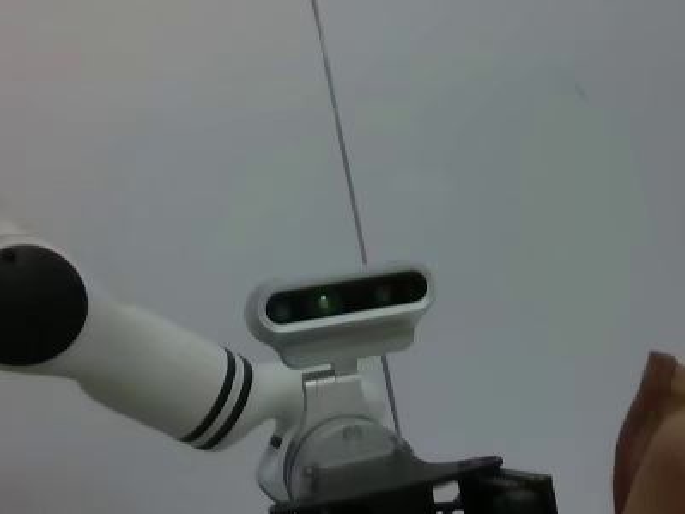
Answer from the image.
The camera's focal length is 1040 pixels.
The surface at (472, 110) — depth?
Roughly 93.6 cm.

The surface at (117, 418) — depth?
Roughly 88.3 cm.

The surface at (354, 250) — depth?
Roughly 91.4 cm.

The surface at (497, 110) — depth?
Roughly 94.0 cm.

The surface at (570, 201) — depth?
Roughly 94.9 cm.

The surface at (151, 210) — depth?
Roughly 88.6 cm.

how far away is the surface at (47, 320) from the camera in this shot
The depth is 49.9 cm.

